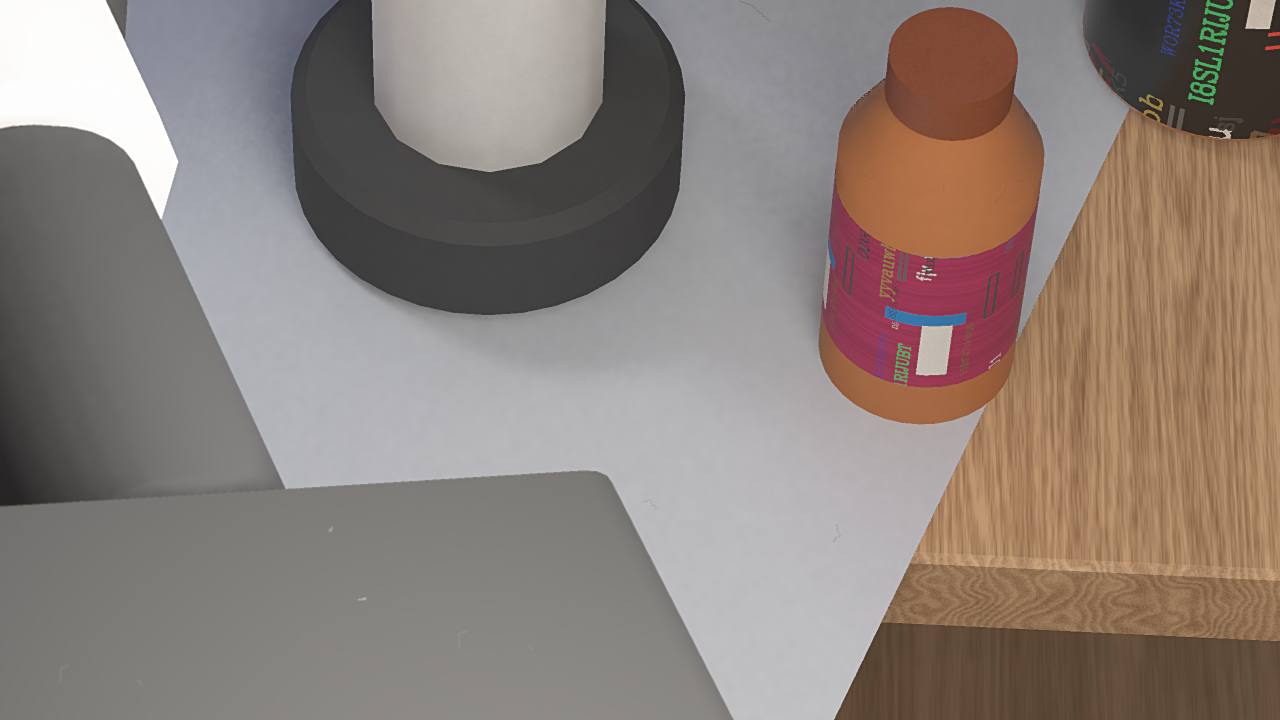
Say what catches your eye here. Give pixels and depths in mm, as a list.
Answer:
- bottle [931,224]: 1028 mm

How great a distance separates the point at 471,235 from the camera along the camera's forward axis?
107.9 centimetres

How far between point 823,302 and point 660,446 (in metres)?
0.054

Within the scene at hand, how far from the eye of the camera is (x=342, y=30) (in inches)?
43.94

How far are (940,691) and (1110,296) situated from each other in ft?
2.964

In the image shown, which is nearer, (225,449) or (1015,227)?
(225,449)

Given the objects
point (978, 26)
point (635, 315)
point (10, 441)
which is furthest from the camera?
point (635, 315)

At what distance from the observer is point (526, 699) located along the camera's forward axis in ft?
1.960

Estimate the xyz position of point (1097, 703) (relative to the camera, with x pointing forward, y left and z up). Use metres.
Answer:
(2.002, -0.208, -0.156)

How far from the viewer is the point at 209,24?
116.3 cm

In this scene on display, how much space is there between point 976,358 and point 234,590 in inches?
19.84

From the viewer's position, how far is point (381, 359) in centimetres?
109.6

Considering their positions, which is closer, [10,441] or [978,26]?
[10,441]

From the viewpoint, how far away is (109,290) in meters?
0.616

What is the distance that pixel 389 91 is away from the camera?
1.085 meters

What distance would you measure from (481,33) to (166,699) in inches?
19.49

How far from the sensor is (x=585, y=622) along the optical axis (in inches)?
24.11

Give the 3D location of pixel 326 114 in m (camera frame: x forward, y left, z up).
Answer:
(1.098, 0.078, 0.061)
